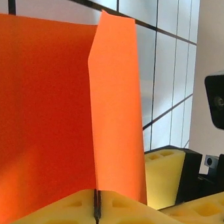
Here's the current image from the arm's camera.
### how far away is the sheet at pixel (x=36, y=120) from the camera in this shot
Approximately 11.6 centimeters

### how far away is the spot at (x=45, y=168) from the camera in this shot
Approximately 12.4 centimeters

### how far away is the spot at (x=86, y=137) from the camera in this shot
Approximately 15.2 centimeters

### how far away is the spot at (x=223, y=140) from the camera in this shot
Approximately 61.0 centimeters

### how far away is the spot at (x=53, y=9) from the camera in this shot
Approximately 12.1 centimeters

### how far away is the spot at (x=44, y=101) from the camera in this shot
Approximately 12.0 centimeters

